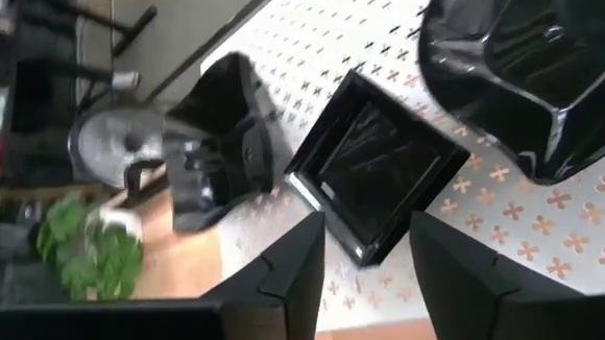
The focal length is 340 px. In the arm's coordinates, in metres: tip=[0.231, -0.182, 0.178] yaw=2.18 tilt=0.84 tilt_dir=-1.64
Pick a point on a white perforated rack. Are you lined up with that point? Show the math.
White perforated rack: at (501, 202)
Going straight down, the gripper lands at: (441, 219)
Offset right in the image ≈ 0.025 m
Offset up in the image ≈ 0.007 m
Image right, in the arm's axes = (cos(yaw), sin(yaw)) = (cos(2.18), sin(2.18)) = (-0.572, 0.820)
Image up, in the arm's axes = (-sin(yaw), cos(yaw)) = (-0.820, -0.572)
Move = offset right * image right + offset up * image up = 0.025 * (-0.572, 0.820) + 0.007 * (-0.820, -0.572) = (-0.020, 0.016) m
New position = tip + move = (0.231, -0.182) + (-0.020, 0.016) = (0.211, -0.166) m
Length of the move = sqrt((-0.020)^2 + 0.016^2) = 0.026 m
Lined up (within 0.02 m)? 0.026 >= 0.02, so no
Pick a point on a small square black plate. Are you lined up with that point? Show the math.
Small square black plate: at (376, 176)
Going straight down, the gripper lands at: (441, 219)
Offset right in the image ≈ -0.023 m
Offset up in the image ≈ 0.019 m
Image right, in the arm's axes = (cos(yaw), sin(yaw)) = (cos(2.18), sin(2.18)) = (-0.572, 0.820)
Image up, in the arm's axes = (-sin(yaw), cos(yaw)) = (-0.820, -0.572)
Move = offset right * image right + offset up * image up = -0.023 * (-0.572, 0.820) + 0.019 * (-0.820, -0.572) = (-0.002, -0.030) m
New position = tip + move = (0.231, -0.182) + (-0.002, -0.030) = (0.229, -0.212) m
Length of the move = sqrt((-0.002)^2 + (-0.030)^2) = 0.030 m
Lined up (within 0.02 m)? 0.030 >= 0.02, so no
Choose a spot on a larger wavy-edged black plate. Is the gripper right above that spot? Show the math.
Larger wavy-edged black plate: at (542, 72)
Going straight down, the gripper lands at: (441, 219)
Offset right in the image ≈ 0.046 m
Offset up in the image ≈ 0.048 m
Image right, in the arm's axes = (cos(yaw), sin(yaw)) = (cos(2.18), sin(2.18)) = (-0.572, 0.820)
Image up, in the arm's axes = (-sin(yaw), cos(yaw)) = (-0.820, -0.572)
Move = offset right * image right + offset up * image up = 0.046 * (-0.572, 0.820) + 0.048 * (-0.820, -0.572) = (-0.066, 0.010) m
New position = tip + move = (0.231, -0.182) + (-0.066, 0.010) = (0.165, -0.172) m
Length of the move = sqrt((-0.066)^2 + 0.010^2) = 0.067 m
Lined up (within 0.02 m)? 0.067 >= 0.02, so no
